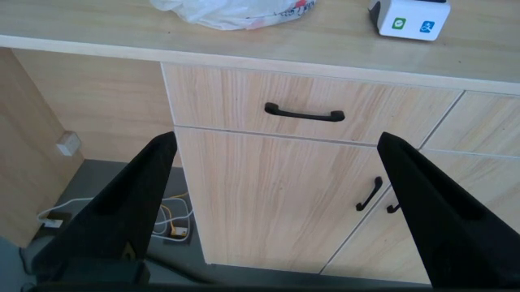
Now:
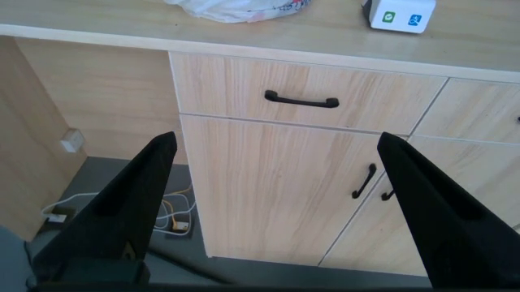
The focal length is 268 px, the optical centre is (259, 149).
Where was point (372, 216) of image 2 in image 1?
[376, 228]
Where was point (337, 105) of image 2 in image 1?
[342, 118]
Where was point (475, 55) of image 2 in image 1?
[493, 65]
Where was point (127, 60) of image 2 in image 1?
[122, 62]
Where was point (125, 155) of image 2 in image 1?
[122, 158]
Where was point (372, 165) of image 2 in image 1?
[378, 179]
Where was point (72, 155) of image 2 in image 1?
[68, 158]
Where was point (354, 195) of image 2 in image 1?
[359, 207]
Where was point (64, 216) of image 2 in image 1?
[60, 221]
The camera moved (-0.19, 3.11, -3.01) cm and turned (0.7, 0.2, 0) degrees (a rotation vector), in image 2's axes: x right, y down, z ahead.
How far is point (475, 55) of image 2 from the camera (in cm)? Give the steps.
In image 1: (493, 65)
Lens distortion: small
With the camera's turn undone = (493, 65) rotated by (-0.7, -0.2, 0) degrees = (490, 69)
Parallax in x = 490 − 475 = 15 px
Pixels from centre = 490 − 259 = 231 px
Depth = (focal length × move right − pixels from centre × move ahead) ÷ parallax = (268 × (-0.19) − 231 × (-3.01)) ÷ 15 = (-50.92 − (-695.31)) ÷ 15 = 644.39 ÷ 15 = 43.0 cm
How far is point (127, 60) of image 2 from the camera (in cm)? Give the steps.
In image 1: (122, 62)
Lens distortion: small
With the camera's turn undone = (122, 62) rotated by (-0.7, -0.2, 0) degrees = (121, 65)
Parallax in x = 121 − 127 = -6 px, too small to triangulate
Depth by eye ≈ 96.5 cm
